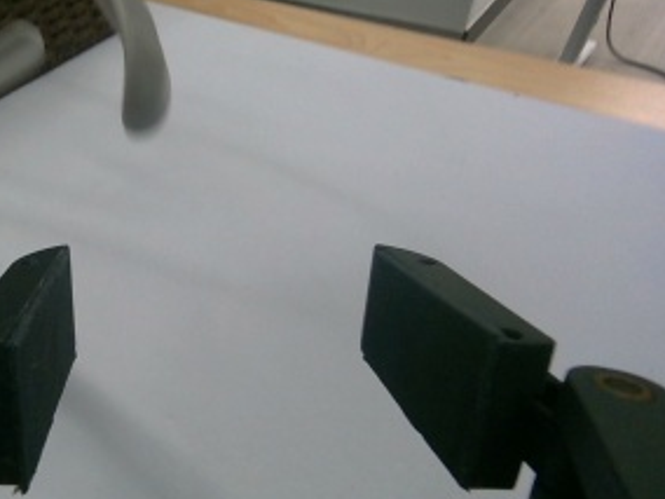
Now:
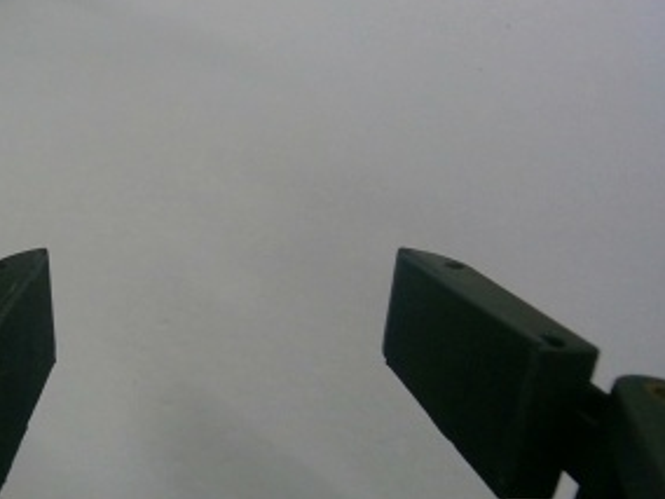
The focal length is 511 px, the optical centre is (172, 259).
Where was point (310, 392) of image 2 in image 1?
[299, 487]
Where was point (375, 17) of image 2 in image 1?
[353, 153]
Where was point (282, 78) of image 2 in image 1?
[274, 204]
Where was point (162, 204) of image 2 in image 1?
[171, 313]
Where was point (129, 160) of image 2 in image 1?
[143, 273]
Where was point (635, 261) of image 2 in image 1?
hidden
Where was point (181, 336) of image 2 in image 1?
[186, 433]
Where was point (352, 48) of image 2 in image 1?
[333, 179]
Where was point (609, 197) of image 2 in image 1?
[553, 316]
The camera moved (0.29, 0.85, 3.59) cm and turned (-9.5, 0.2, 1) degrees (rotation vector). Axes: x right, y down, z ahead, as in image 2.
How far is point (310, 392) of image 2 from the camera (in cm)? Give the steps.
Match in image 1: (299, 487)
Lens distortion: small
Without the rotation = (299, 487) rotated by (9.5, -0.2, -1) degrees = (293, 389)
Parallax in x = 293 − 310 = -17 px
Pixels from centre = 293 − 172 = 121 px
Depth = (focal length × move right − pixels from centre × move ahead) ÷ parallax = (511 × 0.29 − 121 × 3.59) ÷ (-17) = (148.19 − 434.39) ÷ (-17) = -286.2 ÷ (-17) = 16.8 cm
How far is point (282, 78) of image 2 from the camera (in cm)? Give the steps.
Match in image 1: (274, 204)
Lens distortion: small
Without the rotation = (274, 204) rotated by (9.5, -0.2, -1) degrees = (274, 114)
Parallax in y = 114 − 78 = 36 px
Pixels from centre = 114 − 259 = -145 px
Depth = (focal length × move down − pixels from centre × move ahead) ÷ parallax = (511 × 0.85 − (-145) × 3.59) ÷ 36 = (434.35 − (-520.55)) ÷ 36 = 954.9 ÷ 36 = 26.5 cm
